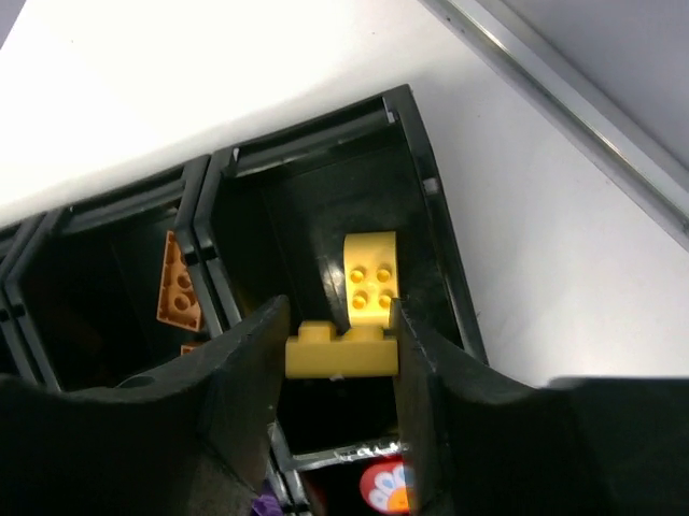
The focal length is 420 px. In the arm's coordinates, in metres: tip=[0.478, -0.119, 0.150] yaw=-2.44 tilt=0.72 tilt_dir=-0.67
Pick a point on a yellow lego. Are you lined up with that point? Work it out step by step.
Yellow lego: at (371, 285)
Where the gripper would land, going straight down: (376, 255)
Offset right in the image ≈ -0.002 m
Offset up in the image ≈ -0.018 m
Image right, in the arm's axes = (cos(yaw), sin(yaw)) = (cos(-2.44), sin(-2.44)) = (-0.764, -0.645)
Image up, in the arm's axes = (-sin(yaw), cos(yaw)) = (0.645, -0.764)
Move = offset right * image right + offset up * image up = -0.002 * (-0.764, -0.645) + (-0.018) * (0.645, -0.764) = (-0.010, 0.015) m
Goal = tip + move = (0.478, -0.119) + (-0.010, 0.015) = (0.468, -0.104) m
Length of the move = sqrt((-0.010)^2 + 0.015^2) = 0.018 m
Lined up (within 0.02 m)? 0.018 < 0.02, so yes
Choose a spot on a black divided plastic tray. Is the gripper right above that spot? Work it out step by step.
Black divided plastic tray: at (82, 284)
Where the gripper would land, going straight down: (376, 255)
Offset right in the image ≈ -0.186 m
Offset up in the image ≈ -0.021 m
Image right, in the arm's axes = (cos(yaw), sin(yaw)) = (cos(-2.44), sin(-2.44)) = (-0.764, -0.645)
Image up, in the arm's axes = (-sin(yaw), cos(yaw)) = (0.645, -0.764)
Move = offset right * image right + offset up * image up = -0.186 * (-0.764, -0.645) + (-0.021) * (0.645, -0.764) = (0.129, 0.136) m
Goal = tip + move = (0.478, -0.119) + (0.129, 0.136) = (0.607, 0.017) m
Length of the move = sqrt(0.129^2 + 0.136^2) = 0.187 m
Lined up (within 0.02 m)? 0.187 >= 0.02, so no
